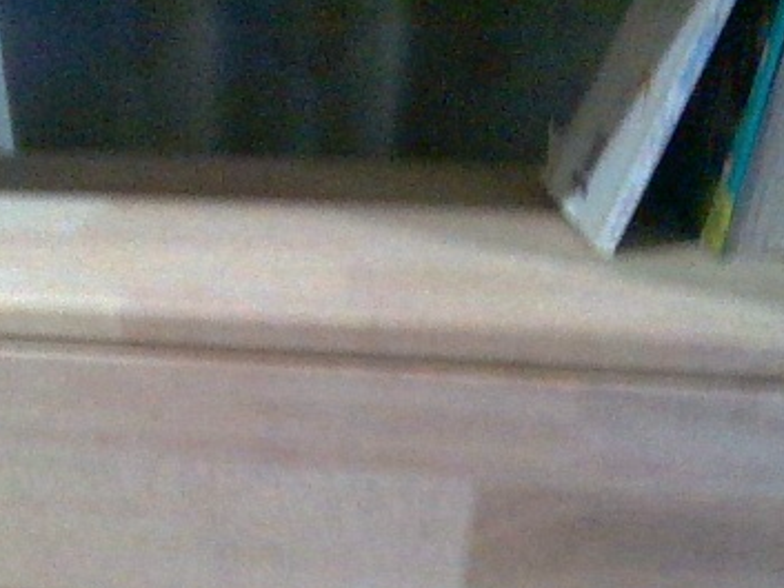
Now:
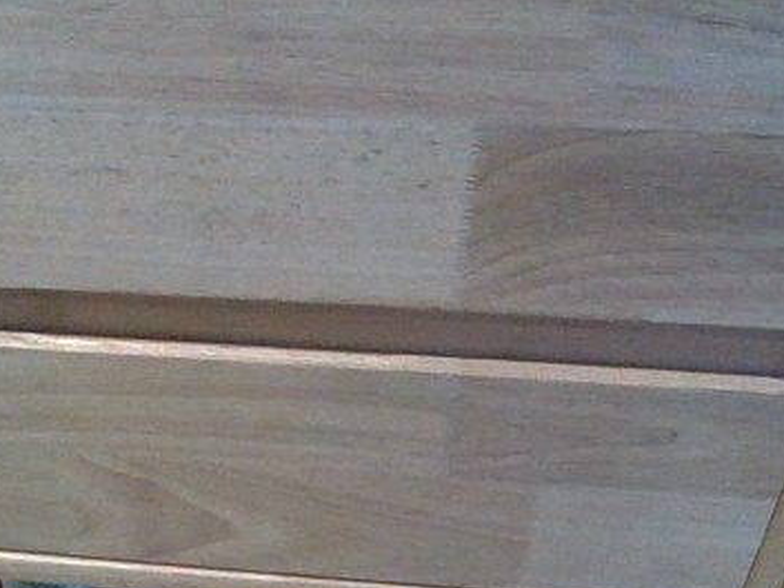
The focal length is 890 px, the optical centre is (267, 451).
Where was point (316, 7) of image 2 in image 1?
[322, 389]
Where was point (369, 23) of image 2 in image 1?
[372, 403]
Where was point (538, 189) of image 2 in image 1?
[533, 537]
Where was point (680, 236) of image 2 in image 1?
[669, 577]
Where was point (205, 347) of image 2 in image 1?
out of view
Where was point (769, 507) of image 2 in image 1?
out of view
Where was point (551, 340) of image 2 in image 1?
out of view
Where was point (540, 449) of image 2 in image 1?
out of view
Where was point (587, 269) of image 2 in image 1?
out of view
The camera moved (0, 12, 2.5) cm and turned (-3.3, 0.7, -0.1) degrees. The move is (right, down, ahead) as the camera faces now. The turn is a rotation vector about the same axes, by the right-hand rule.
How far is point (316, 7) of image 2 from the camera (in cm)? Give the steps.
In image 1: (322, 389)
Lens distortion: small
With the camera's turn undone = (322, 389) rotated by (3.3, -0.7, 0.1) degrees = (312, 337)
Shift in y = 337 - 7 = 330 px
Pixels from centre = 337 - 451 = -114 px
Depth = (focal length * move down - pixels from centre * move ahead) / shift = (890 * 12 - (-114) * 2.5) / 330 = (10680 - (-285)) / 330 = 10965 / 330 = 33.2 cm
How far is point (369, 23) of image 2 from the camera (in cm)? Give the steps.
In image 1: (372, 403)
Lens distortion: small
With the camera's turn undone = (372, 403) rotated by (3.3, -0.7, 0.1) degrees = (362, 352)
Shift in y = 352 - 23 = 329 px
Pixels from centre = 352 - 451 = -99 px
Depth = (focal length * move down - pixels from centre * move ahead) / shift = (890 * 12 - (-99) * 2.5) / 329 = (10680 - (-247.5)) / 329 = 10927.5 / 329 = 33.2 cm
